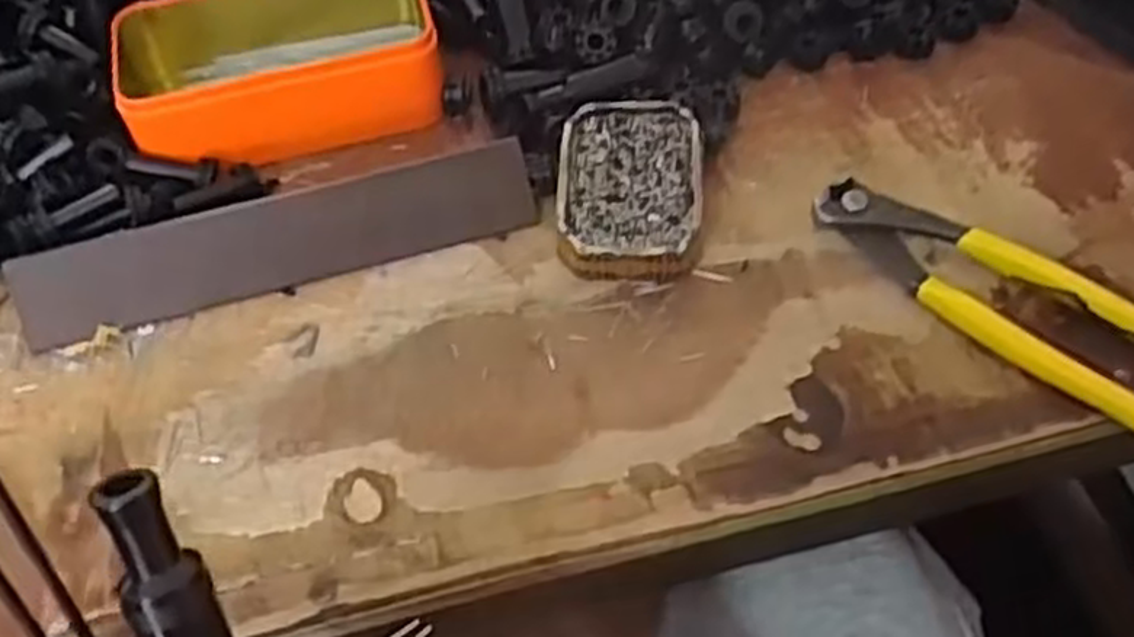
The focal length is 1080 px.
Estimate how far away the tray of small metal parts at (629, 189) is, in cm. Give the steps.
Edges: (629, 100), (629, 279)
Actual size ≈ 7.8 cm
Size in pixels = 279 − 100 = 179 px
Distance = focal length × actual size / size in pixels = 1080 × 7.8 / 179 = 47.1 cm
